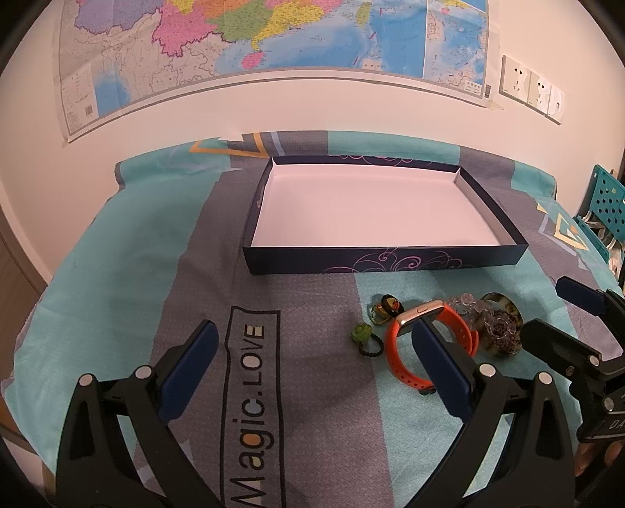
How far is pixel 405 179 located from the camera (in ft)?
1.078

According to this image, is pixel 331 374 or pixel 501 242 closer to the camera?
pixel 331 374

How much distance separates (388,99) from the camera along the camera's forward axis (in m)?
0.330

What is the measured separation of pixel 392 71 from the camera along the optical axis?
294mm

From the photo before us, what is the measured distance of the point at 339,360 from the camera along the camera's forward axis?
6.00 inches

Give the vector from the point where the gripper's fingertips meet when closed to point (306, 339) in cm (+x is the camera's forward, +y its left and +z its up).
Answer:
(3.4, 0.5, -2.7)

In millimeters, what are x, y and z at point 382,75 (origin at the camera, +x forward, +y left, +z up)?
(300, -110, 288)

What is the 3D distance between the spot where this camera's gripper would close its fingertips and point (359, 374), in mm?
58

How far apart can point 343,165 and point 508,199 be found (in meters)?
0.305

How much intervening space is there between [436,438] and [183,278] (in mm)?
242

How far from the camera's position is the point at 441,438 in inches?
4.10

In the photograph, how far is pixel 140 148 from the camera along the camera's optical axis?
1.175 ft

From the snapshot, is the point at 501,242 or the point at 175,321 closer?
the point at 175,321

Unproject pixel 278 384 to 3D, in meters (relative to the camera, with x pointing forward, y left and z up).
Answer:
(0.140, 0.023, -0.086)

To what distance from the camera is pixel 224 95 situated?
31.7 cm

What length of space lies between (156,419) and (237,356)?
11.3cm

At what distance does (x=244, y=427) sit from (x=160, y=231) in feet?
0.784

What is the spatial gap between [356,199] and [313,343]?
0.187 m

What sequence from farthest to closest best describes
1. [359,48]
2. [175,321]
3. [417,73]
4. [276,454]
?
1. [417,73]
2. [359,48]
3. [175,321]
4. [276,454]

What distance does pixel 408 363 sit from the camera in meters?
0.148

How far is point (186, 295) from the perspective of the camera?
18.7 centimetres

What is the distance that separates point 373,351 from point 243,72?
41.3 cm

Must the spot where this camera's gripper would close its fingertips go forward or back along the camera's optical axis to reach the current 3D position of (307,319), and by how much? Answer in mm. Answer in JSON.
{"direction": "forward", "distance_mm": 45}

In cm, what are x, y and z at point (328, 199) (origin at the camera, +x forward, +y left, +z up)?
(28.7, -1.8, 6.5)

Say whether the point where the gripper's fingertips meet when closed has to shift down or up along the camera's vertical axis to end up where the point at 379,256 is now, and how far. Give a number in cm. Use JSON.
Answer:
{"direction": "up", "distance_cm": 3.1}

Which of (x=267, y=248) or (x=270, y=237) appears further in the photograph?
(x=270, y=237)

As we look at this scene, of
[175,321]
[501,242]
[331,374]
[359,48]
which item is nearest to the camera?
[331,374]
